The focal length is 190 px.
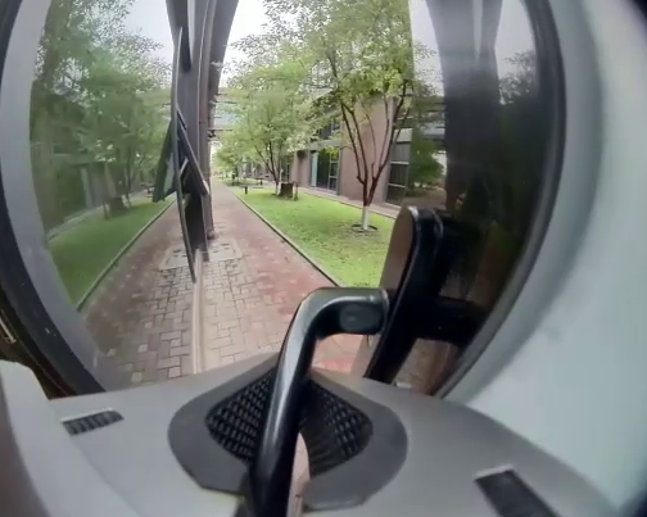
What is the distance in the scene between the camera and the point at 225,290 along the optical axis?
1.968m

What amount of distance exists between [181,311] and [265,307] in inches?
32.37

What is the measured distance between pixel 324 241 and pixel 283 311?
6.447ft

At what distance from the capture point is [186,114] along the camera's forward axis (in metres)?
1.539

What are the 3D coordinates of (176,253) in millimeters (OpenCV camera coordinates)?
(-2250, -83, 2432)

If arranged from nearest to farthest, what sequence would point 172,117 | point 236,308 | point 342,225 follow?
1. point 172,117
2. point 236,308
3. point 342,225

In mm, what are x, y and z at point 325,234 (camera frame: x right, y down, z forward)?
(45, -502, 3944)

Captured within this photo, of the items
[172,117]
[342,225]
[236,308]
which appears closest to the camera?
[172,117]

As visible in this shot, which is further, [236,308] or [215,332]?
[236,308]

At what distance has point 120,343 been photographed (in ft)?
3.172

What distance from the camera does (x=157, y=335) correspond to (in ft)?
3.828

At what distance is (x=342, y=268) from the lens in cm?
266.5

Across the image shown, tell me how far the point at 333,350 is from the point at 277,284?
1.084 metres

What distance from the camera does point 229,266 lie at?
2.488m

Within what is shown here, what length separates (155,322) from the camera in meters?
1.275

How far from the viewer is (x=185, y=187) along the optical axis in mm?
1832

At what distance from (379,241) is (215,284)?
302.3 cm

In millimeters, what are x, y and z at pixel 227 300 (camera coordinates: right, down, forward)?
(-991, 451, 1821)

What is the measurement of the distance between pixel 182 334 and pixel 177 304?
43.2 cm

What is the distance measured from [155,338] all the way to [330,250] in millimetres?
2651

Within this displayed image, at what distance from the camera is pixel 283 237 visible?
366.1 centimetres

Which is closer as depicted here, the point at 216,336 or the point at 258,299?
the point at 216,336
